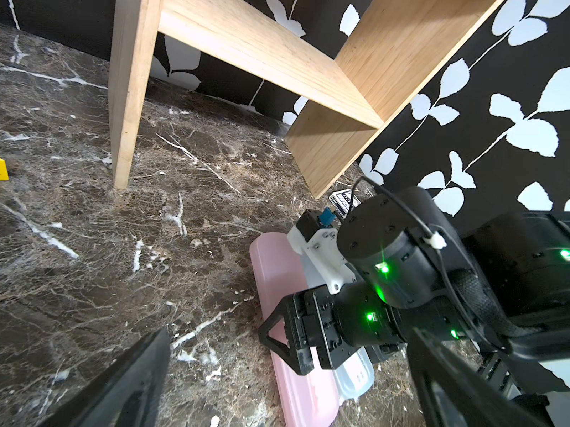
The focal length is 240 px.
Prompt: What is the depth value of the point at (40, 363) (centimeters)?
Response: About 20.2cm from the camera.

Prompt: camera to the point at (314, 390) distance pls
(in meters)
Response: Estimated at 0.271m.

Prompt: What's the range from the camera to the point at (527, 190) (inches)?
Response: That's 22.4in.

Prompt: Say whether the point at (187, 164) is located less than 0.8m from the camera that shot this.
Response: yes

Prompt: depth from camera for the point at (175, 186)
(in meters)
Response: About 0.371m.

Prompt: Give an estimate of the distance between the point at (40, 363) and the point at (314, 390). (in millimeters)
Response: Around 251mm.

